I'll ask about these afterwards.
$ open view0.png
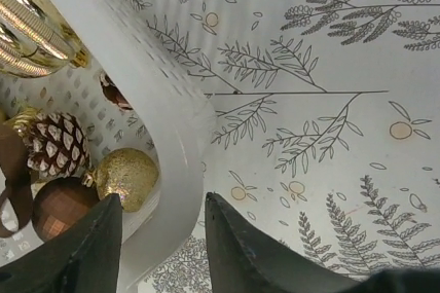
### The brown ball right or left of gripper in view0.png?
Left

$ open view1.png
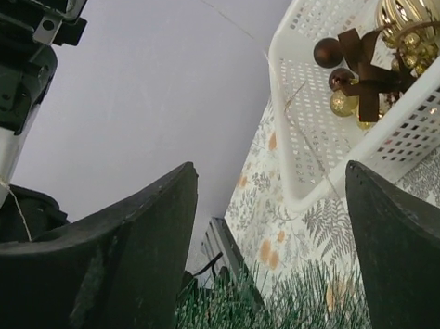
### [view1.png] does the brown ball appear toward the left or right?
Right

